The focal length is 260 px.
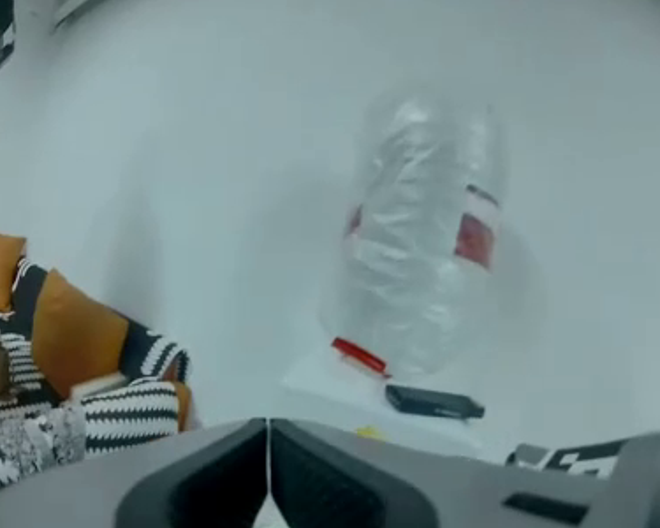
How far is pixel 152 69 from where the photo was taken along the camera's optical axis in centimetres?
89.7

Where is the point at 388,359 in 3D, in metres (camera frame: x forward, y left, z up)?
(0.380, -0.089, -0.139)

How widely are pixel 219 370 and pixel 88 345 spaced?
43.8cm

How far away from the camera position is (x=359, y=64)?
2.358 ft

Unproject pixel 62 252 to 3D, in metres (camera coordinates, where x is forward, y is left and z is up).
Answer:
(0.918, 1.311, 0.092)

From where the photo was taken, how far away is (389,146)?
396 millimetres

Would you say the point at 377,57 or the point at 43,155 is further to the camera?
the point at 43,155

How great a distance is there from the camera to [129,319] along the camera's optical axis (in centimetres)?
77.9

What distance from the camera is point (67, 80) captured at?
108.8 cm

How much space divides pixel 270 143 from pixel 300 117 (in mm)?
117

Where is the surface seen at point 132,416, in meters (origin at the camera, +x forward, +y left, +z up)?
(0.461, 0.459, -0.366)

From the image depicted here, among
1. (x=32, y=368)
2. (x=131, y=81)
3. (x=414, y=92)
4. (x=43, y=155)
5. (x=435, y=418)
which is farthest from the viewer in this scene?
(x=43, y=155)

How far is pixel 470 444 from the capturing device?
1.010 feet

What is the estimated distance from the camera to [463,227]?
14.22 inches

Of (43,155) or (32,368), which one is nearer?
(32,368)

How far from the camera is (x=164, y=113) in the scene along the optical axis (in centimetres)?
84.9

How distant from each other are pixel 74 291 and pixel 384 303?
1.055 meters

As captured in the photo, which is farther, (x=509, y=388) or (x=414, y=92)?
(x=509, y=388)

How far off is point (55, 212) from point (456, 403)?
1.822m

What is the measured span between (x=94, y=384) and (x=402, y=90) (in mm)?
978

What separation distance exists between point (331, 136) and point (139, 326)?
0.876 m

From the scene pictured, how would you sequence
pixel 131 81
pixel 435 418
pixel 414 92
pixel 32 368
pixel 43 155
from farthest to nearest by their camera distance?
pixel 43 155
pixel 131 81
pixel 32 368
pixel 414 92
pixel 435 418

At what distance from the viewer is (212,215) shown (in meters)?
0.763
